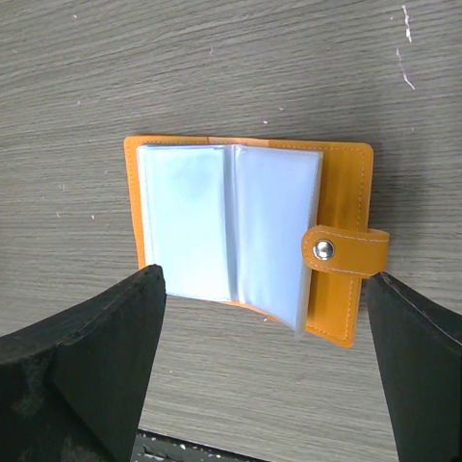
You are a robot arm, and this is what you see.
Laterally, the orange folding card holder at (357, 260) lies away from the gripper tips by 4.1 cm to the right.
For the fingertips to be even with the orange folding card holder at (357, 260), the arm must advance 2.9 cm.
